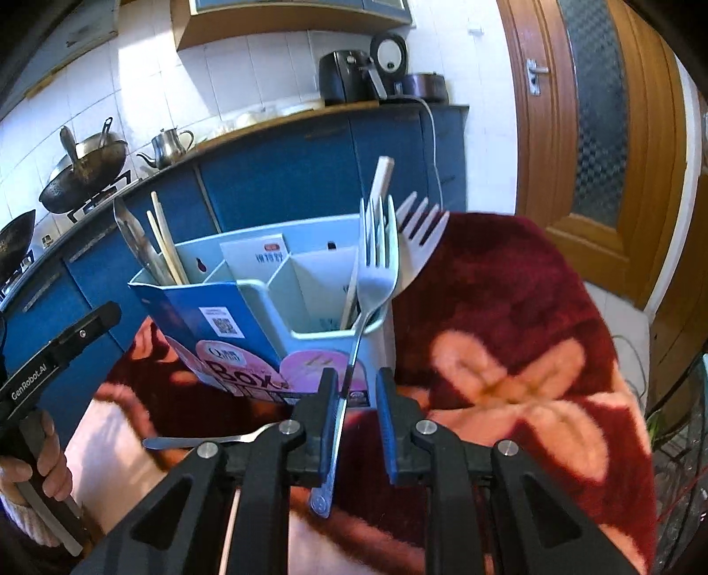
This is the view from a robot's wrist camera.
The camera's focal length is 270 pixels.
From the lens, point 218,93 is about 73 centimetres away.
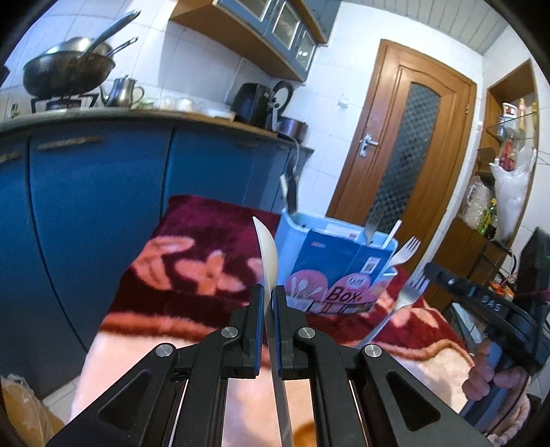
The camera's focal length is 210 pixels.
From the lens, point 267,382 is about 16 centimetres away.
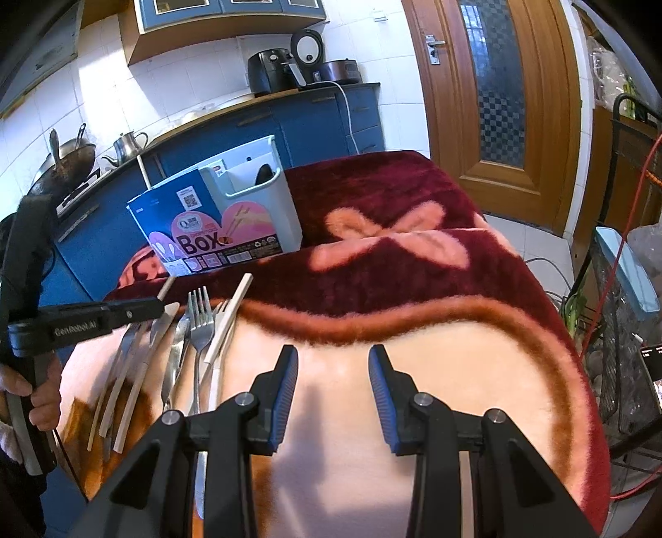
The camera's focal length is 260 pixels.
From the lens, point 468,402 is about 11 centimetres away.
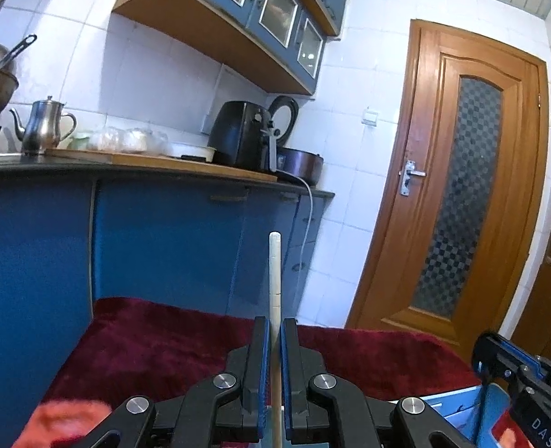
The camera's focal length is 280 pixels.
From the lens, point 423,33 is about 115 centimetres away.
